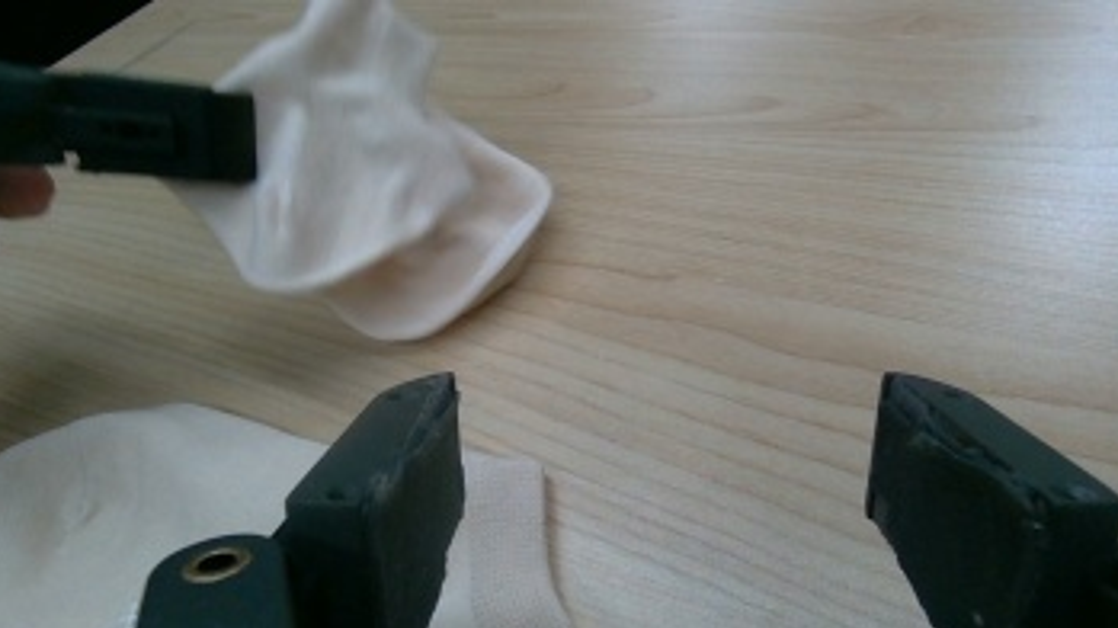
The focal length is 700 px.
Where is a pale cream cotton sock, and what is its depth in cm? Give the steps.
Location: (389, 216)
Opposite edges: (243, 276), (441, 113)
Apparent span = sqrt((441 - 243)^2 + (276 - 113)^2) = 256 px
Physical span: about 7.6 cm
Distance = focal length * physical span / apparent span = 700 * 7.6 / 256 = 20.8 cm
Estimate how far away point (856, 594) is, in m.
0.141
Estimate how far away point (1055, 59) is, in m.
0.236
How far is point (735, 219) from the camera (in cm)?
21.8
